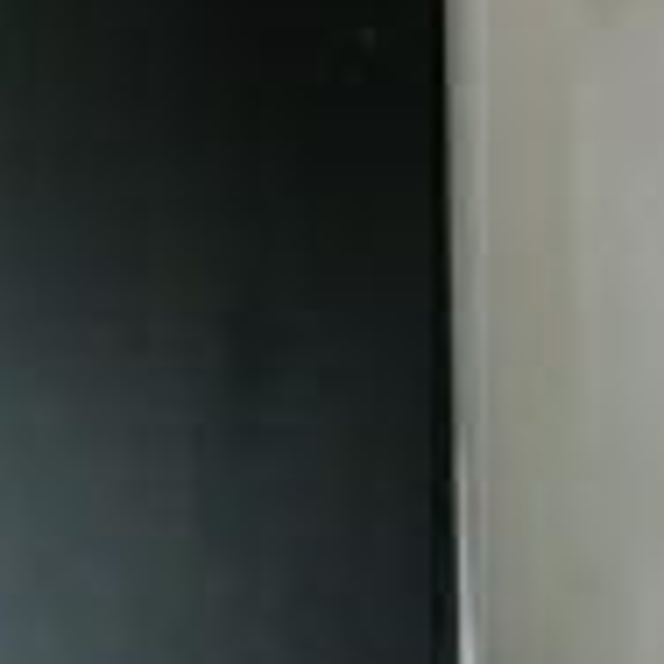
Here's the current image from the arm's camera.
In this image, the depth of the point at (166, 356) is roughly 3.9 in.
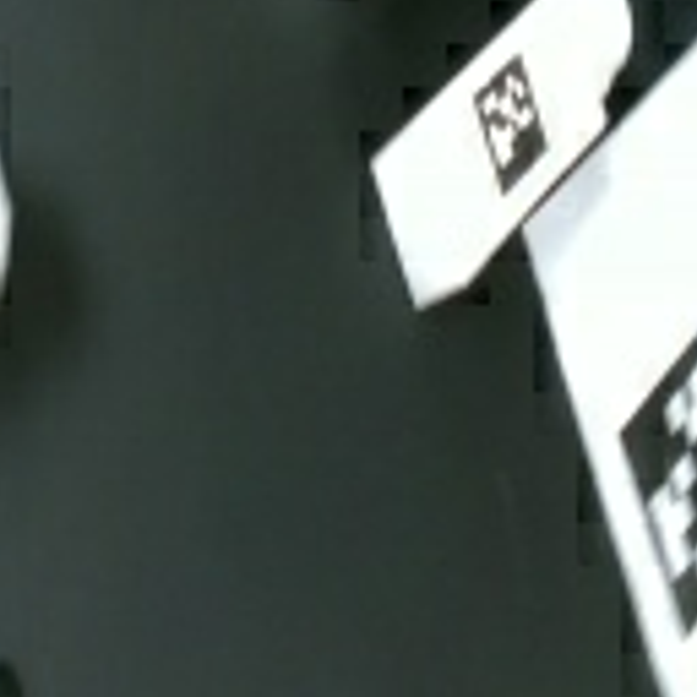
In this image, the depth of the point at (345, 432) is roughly 10.5 in.
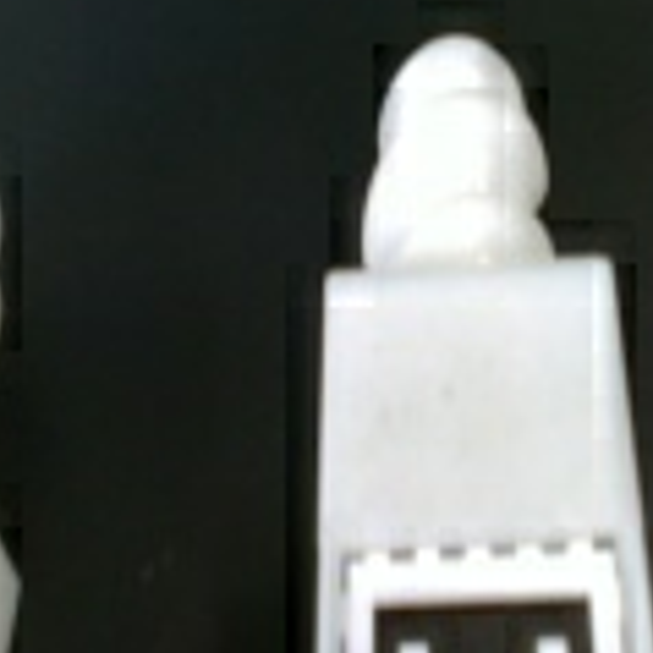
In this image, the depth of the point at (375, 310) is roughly 3.3 in.
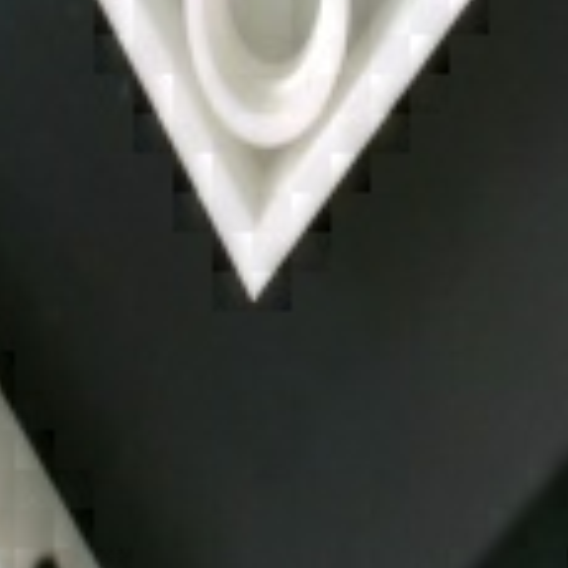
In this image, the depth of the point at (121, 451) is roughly 8.1 in.
